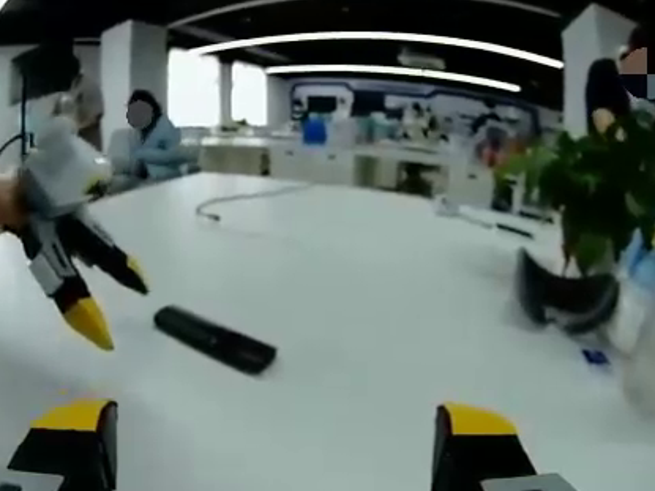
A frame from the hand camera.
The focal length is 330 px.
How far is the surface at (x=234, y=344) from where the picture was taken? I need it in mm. 306 millimetres
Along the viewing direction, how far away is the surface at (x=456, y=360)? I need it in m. 0.332 metres
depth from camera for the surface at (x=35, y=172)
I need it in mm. 189 millimetres
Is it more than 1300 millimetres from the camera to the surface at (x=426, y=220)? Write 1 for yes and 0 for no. 0
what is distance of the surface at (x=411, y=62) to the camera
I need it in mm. 4481 millimetres
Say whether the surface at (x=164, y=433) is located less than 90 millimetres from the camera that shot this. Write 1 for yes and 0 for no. 0
